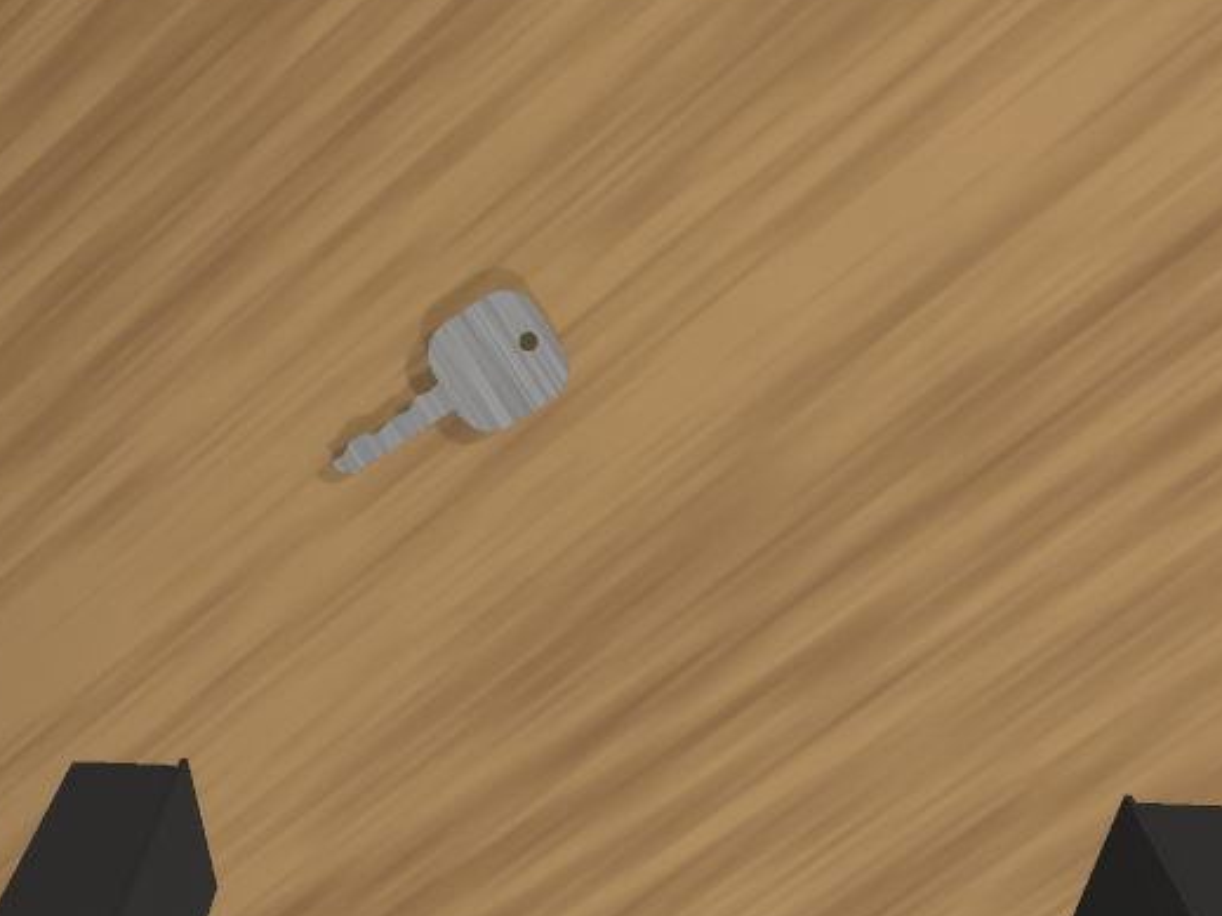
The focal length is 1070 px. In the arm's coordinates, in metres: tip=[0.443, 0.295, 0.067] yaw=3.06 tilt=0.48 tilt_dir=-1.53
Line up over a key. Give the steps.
Key: pixel (476, 375)
Where the gripper would land: (637, 643)
Offset right in the image ≈ -0.035 m
Offset up in the image ≈ 0.055 m
Image right, in the arm's axes = (cos(yaw), sin(yaw)) = (cos(3.06), sin(3.06)) = (-0.997, 0.082)
Image up, in the arm's axes = (-sin(yaw), cos(yaw)) = (-0.082, -0.997)
Move = offset right × image right + offset up × image up = -0.035 × (-0.997, 0.082) + 0.055 × (-0.082, -0.997) = (0.030, -0.058) m
Target = tip + move = (0.443, 0.295) + (0.030, -0.058) = (0.473, 0.237) m
Length of the move = √(0.030² + (-0.058)²) = 0.065 m
Lined up already (within 0.02 m)? 0.065 ≥ 0.02, so no
